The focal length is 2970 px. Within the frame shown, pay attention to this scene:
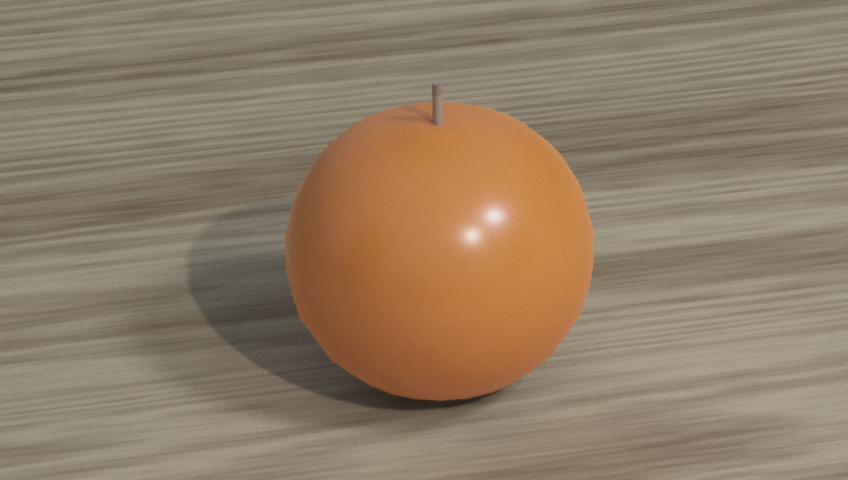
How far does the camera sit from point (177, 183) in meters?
0.780

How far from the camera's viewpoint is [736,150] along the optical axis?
2.600 feet

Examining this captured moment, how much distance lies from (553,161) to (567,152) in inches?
4.89

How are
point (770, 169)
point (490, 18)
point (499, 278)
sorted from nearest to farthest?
point (499, 278), point (770, 169), point (490, 18)

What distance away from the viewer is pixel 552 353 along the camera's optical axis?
67.7 centimetres

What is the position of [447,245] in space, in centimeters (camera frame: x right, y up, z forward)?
(0.5, -0.1, 64.6)

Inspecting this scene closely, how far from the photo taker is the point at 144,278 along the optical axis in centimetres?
73.7

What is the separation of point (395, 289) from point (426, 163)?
0.029 meters

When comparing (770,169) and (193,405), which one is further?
(770,169)

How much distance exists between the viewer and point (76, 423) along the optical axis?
26.75 inches

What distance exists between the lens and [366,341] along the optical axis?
2.157 ft

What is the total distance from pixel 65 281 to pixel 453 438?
0.120 meters

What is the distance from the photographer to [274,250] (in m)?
0.748

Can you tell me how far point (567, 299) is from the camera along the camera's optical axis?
66.4 cm

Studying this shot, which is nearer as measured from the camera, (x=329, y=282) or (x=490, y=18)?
(x=329, y=282)

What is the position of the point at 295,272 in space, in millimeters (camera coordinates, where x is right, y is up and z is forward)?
(-29, -7, 669)

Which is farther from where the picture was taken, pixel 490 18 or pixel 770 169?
pixel 490 18

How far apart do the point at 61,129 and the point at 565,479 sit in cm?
21.6

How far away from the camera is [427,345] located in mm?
653

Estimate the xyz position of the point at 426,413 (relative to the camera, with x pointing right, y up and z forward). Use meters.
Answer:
(0.001, -0.040, 0.681)

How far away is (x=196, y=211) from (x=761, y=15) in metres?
0.195

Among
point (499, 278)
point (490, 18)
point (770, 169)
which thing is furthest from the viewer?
point (490, 18)

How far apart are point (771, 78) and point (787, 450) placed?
189mm
